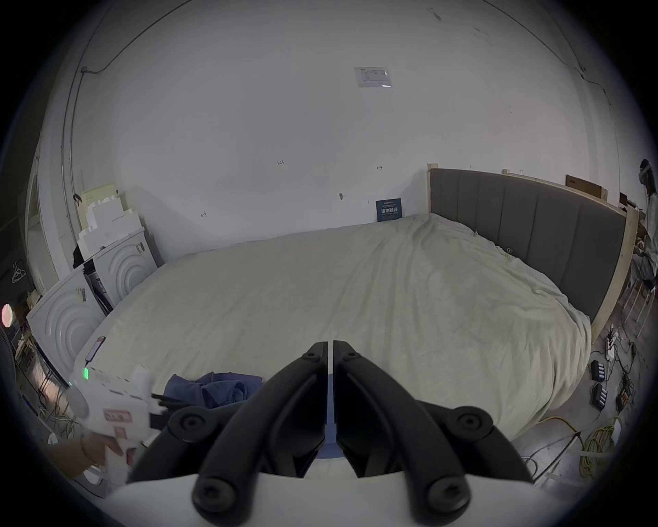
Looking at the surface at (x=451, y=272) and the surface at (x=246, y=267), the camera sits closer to the surface at (x=451, y=272).
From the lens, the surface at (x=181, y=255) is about one thousand three hundred six millimetres away.
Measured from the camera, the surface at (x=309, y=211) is one thousand two hundred twenty-two millimetres away.
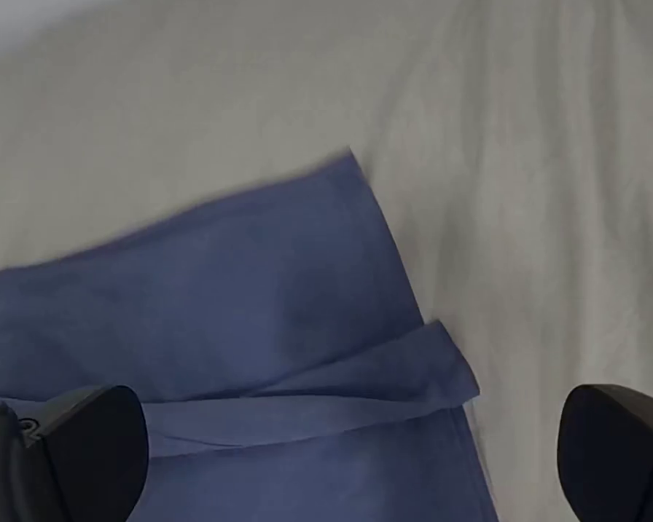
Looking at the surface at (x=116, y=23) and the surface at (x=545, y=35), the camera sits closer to the surface at (x=545, y=35).
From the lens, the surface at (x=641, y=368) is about one hundred eighty-seven millimetres away.
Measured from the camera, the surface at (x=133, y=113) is four hundred thirteen millimetres away.
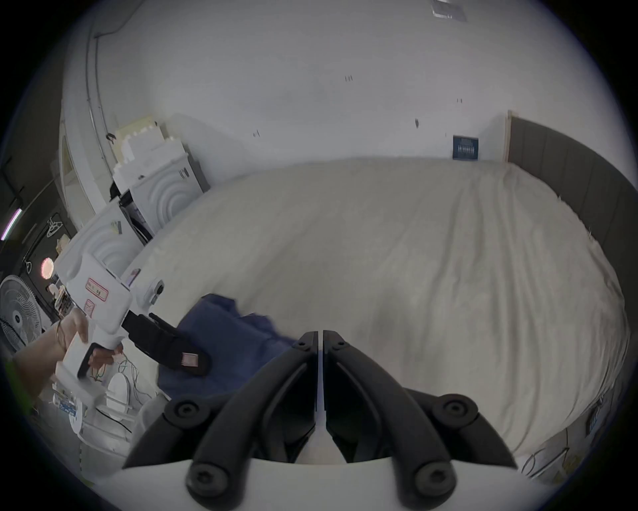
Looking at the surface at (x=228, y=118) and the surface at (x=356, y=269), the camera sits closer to the surface at (x=356, y=269).
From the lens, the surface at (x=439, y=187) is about four hundred ninety-nine millimetres away.
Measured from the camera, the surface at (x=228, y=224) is six hundred eleven millimetres away.
